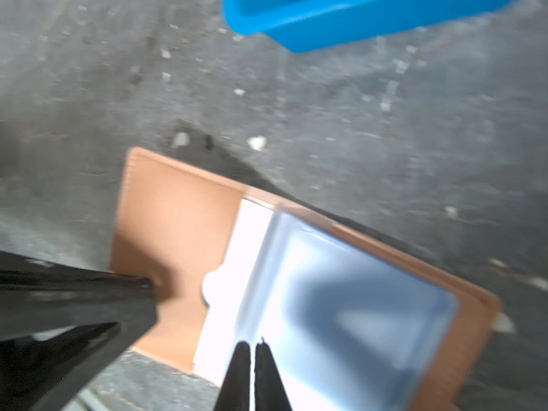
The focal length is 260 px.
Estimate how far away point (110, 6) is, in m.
0.19
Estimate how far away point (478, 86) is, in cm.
9.1
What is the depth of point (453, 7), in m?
0.08
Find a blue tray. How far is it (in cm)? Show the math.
Position in the image: (388, 10)
Edges: (223, 9), (494, 9)
Apparent size = 494 − 223 = 271 px
Actual size ≈ 8.9 cm
Distance from the camera = focal length × actual size / apparent size = 260 × 8.9 / 271 = 8.5 cm
